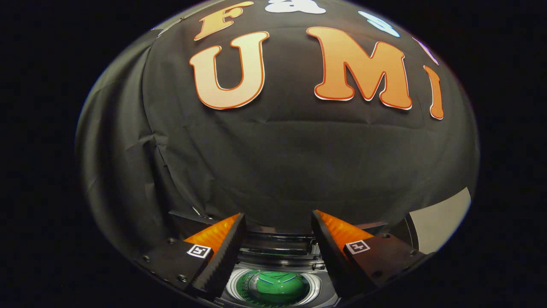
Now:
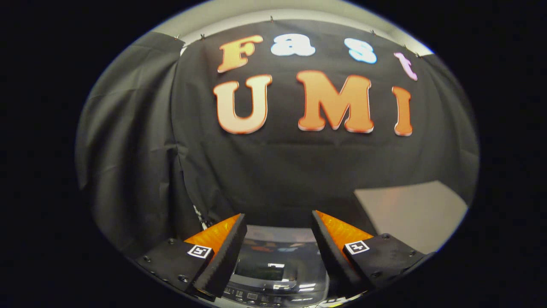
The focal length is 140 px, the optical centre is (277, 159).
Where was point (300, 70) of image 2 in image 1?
[310, 26]
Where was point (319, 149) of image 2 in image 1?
[343, 129]
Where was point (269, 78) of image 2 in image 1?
[264, 33]
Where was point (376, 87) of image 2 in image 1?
[409, 60]
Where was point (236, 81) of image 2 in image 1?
[218, 45]
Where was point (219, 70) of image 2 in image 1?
[196, 39]
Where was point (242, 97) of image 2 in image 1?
[227, 60]
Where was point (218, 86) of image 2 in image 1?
[195, 55]
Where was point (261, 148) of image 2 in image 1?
[260, 129]
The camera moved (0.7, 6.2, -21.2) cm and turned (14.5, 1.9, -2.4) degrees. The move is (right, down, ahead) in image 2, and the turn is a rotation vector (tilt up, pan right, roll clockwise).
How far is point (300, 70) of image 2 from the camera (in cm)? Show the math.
Match in image 1: (310, 26)
Lens distortion: too large to triangulate
Depth ≈ 55.3 cm
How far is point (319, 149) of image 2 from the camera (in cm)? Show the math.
Match in image 1: (343, 129)
Lens distortion: too large to triangulate
Depth ≈ 64.5 cm
